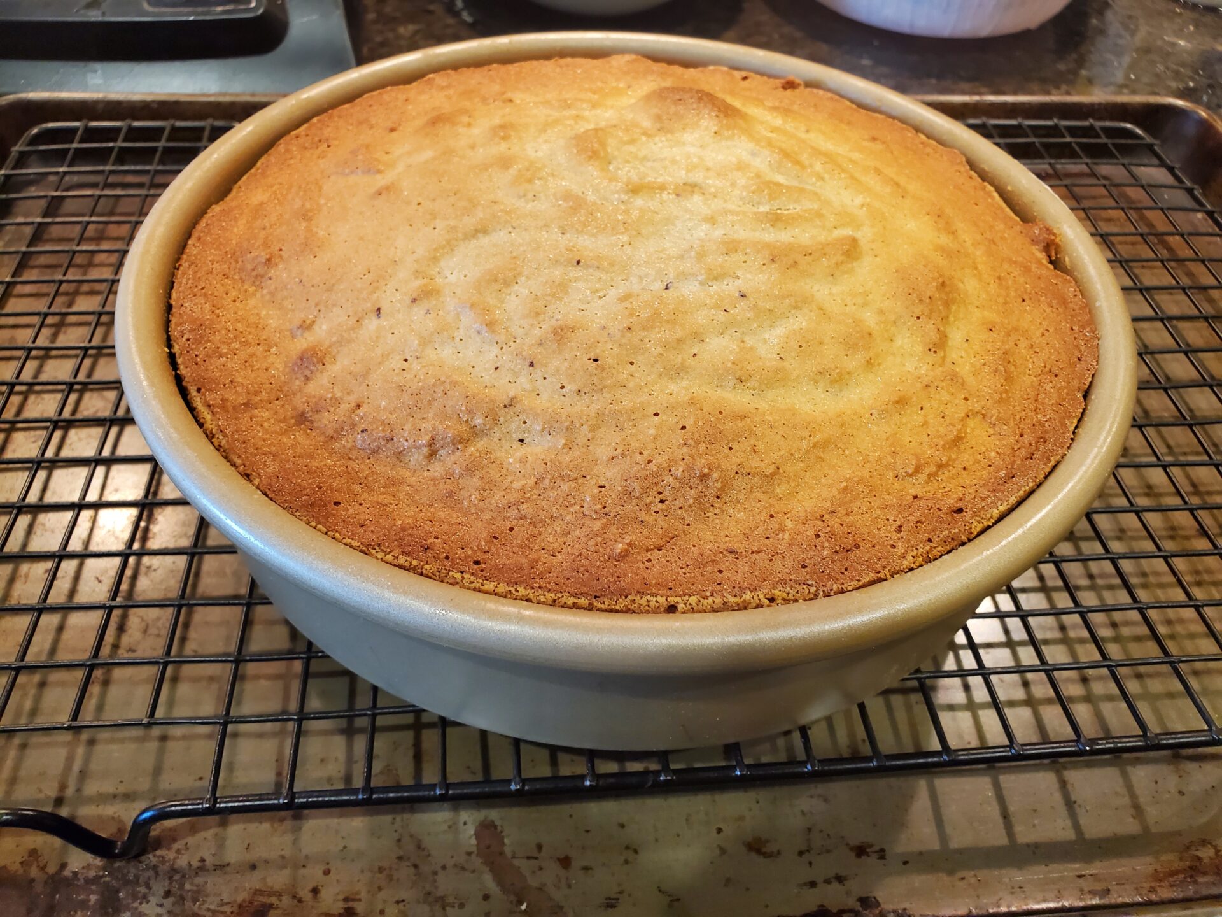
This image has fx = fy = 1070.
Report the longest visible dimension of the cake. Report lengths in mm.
227

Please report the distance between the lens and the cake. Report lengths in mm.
256

